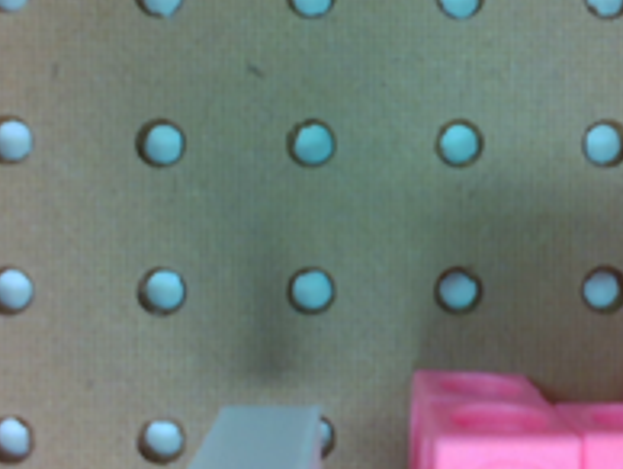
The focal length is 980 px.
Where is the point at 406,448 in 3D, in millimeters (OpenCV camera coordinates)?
(16, 37, 171)

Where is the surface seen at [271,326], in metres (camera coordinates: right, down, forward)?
(-0.007, 0.016, 0.169)

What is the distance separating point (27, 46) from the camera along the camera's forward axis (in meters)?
0.166

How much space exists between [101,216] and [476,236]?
0.064m

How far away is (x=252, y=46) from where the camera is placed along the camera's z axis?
0.542 ft

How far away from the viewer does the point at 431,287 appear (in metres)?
0.168

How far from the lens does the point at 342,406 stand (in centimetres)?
17.0

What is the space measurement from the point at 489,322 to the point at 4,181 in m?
0.085

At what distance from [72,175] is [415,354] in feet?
0.215

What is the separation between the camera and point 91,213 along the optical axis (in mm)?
168

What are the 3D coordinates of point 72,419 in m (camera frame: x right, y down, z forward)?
(-0.040, 0.031, 0.171)

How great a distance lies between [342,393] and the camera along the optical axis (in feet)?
0.559

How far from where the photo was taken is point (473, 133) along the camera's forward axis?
0.168 metres

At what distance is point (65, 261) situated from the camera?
0.169 meters

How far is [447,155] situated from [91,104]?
0.061m

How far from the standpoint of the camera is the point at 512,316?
0.169 m

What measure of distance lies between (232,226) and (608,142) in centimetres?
6.6

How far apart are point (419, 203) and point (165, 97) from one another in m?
0.046
